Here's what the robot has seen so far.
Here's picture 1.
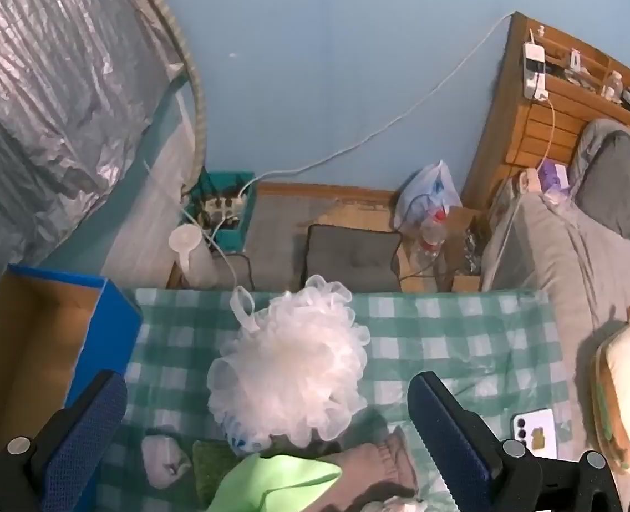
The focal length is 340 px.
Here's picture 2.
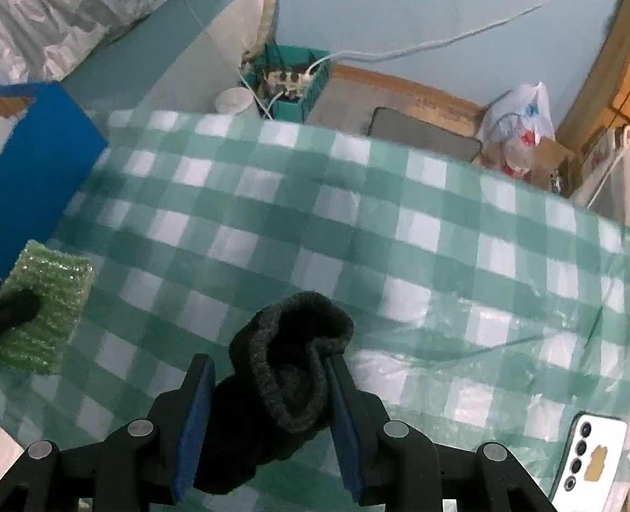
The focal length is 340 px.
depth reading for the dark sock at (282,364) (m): 0.111
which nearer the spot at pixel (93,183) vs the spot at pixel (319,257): spot at pixel (319,257)
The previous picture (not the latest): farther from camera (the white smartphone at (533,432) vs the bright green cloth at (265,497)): white smartphone
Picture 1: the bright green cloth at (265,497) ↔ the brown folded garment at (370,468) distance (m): 0.104
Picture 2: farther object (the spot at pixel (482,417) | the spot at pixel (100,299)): spot at pixel (100,299)
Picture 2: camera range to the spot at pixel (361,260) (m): 0.255
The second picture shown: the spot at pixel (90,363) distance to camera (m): 0.234
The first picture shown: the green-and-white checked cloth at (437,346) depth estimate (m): 0.427
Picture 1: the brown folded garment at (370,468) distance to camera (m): 0.278
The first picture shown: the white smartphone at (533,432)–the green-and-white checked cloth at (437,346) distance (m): 0.190
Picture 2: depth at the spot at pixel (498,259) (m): 0.247
